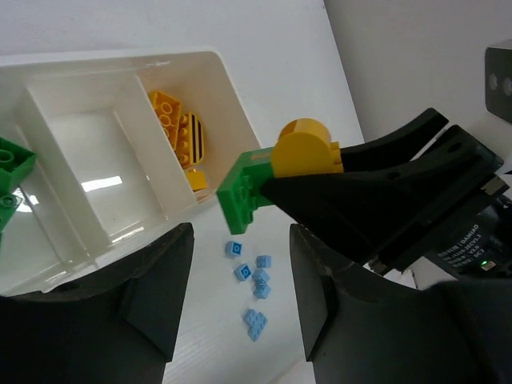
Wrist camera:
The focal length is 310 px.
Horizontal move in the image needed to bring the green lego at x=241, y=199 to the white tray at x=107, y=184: left.
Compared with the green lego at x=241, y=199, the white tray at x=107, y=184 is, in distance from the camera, farther.
